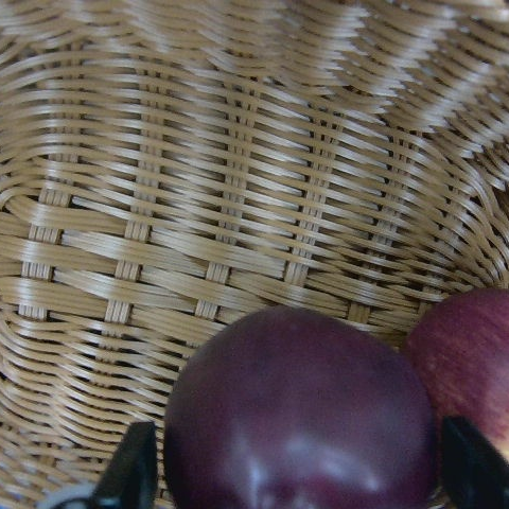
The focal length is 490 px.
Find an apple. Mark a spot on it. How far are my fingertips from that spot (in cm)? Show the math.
Where the fingertips would meet: pixel (296, 432), depth ≈ 16.0 cm
Apple: pixel (294, 410), depth ≈ 12.2 cm
Forward = object depth − fingertip depth = 12.2 − 16.0 = -3.8 cm
Right of the fingertips ≈ -0.3 cm
Down from the fingertips ≈ -1.9 cm
Total distance = √(forward² + right² + down²) = √((-3.8)² + (-0.3)² + (-1.9)²) = 4.3 cm
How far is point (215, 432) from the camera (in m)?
0.125
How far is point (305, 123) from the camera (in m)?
0.192
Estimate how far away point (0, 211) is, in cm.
18.9
